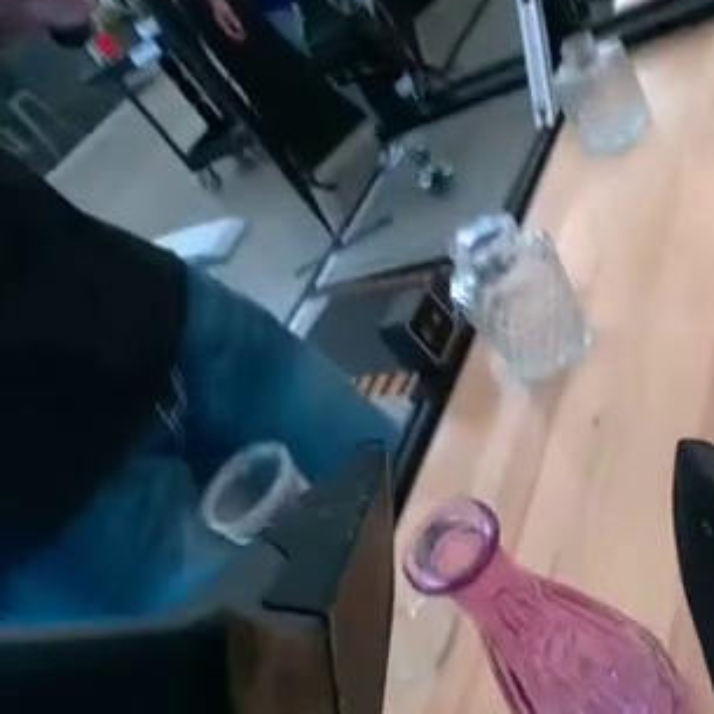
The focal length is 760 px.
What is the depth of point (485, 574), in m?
0.24
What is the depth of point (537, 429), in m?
0.47
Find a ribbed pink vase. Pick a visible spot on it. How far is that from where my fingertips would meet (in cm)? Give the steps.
Where the fingertips would meet: pixel (540, 493), depth ≈ 10.9 cm
Ribbed pink vase: pixel (586, 670), depth ≈ 26.7 cm
Forward = object depth − fingertip depth = 26.7 − 10.9 = 15.8 cm
Right of the fingertips ≈ 3.2 cm
Down from the fingertips ≈ 8.9 cm
Straight-line distance = √(forward² + right² + down²) = √(15.8² + 3.2² + 8.9²) = 18.4 cm
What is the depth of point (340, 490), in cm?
9.2
